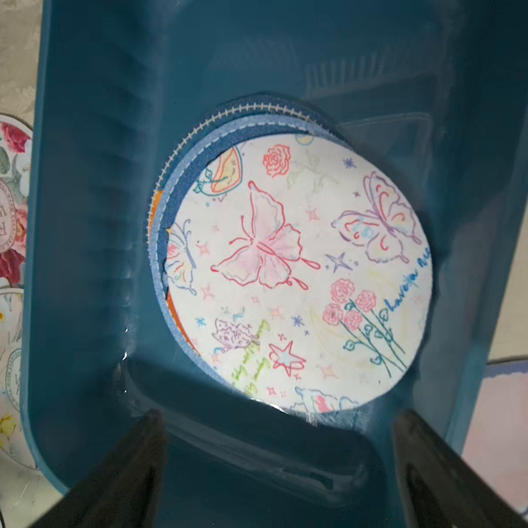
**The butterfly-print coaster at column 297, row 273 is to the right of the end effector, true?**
yes

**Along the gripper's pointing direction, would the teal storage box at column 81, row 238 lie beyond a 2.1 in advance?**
yes

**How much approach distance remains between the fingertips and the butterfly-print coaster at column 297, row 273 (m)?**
roughly 0.115 m

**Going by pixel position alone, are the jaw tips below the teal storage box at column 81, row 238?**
yes

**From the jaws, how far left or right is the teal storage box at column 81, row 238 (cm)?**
14.2 cm to the left

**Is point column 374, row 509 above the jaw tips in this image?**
no

